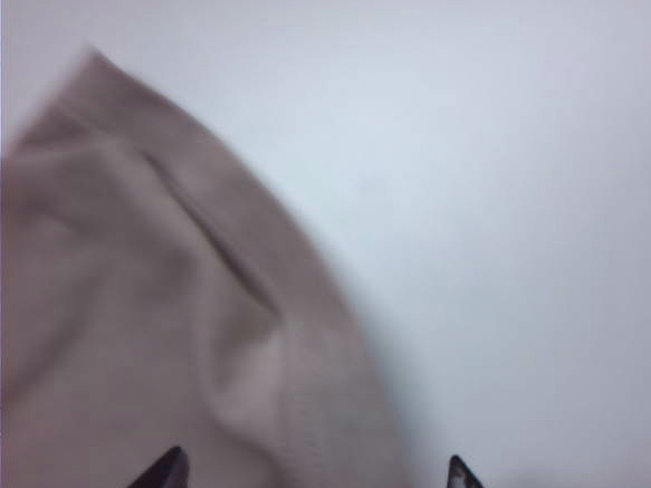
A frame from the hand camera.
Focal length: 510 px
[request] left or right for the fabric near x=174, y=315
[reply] left
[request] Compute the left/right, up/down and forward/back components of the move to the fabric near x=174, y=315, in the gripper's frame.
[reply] left 5.6 cm, down 2.2 cm, forward 7.4 cm
